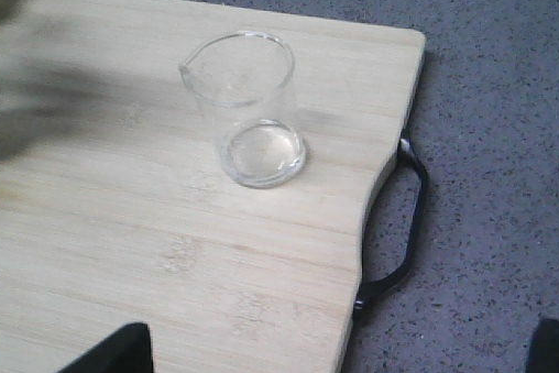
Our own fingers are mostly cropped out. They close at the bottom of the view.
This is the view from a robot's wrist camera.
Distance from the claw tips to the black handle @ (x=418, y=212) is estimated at 15.8 centimetres.
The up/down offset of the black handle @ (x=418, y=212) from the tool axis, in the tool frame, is 2.3 centimetres down.
